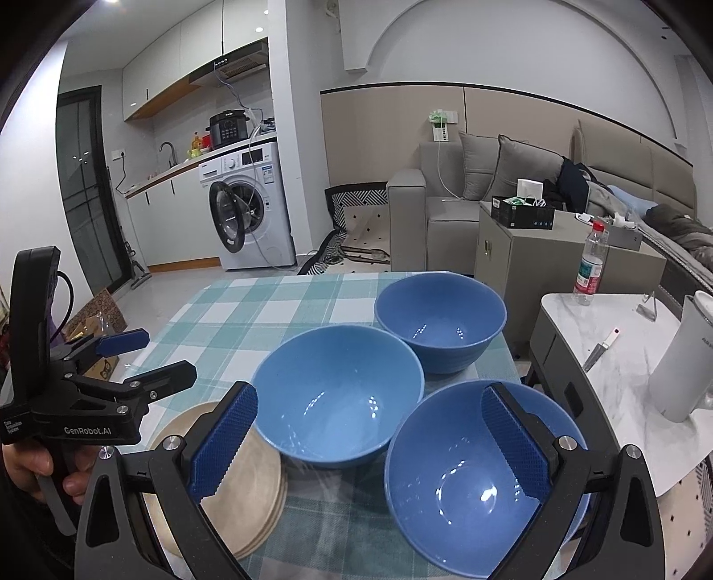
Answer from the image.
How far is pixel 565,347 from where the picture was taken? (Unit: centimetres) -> around 48.9 cm
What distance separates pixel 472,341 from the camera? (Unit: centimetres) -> around 35.3 cm
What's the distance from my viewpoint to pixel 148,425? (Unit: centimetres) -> around 28.3 cm
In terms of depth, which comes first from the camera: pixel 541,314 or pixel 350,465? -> pixel 350,465
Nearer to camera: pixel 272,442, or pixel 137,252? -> pixel 272,442
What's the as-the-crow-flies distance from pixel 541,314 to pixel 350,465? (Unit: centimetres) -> around 62.4 cm
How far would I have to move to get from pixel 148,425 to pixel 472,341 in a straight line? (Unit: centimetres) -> around 49.7 cm
